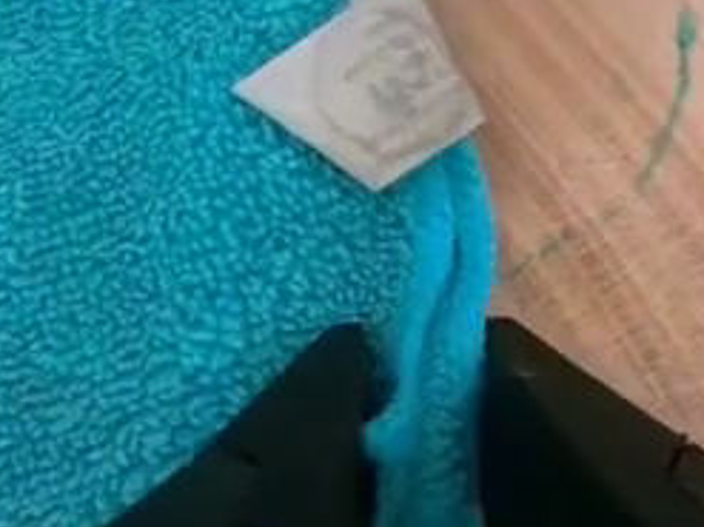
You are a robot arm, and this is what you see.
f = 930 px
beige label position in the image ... (374, 78)
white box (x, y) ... white box not found
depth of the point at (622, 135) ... 11 centimetres
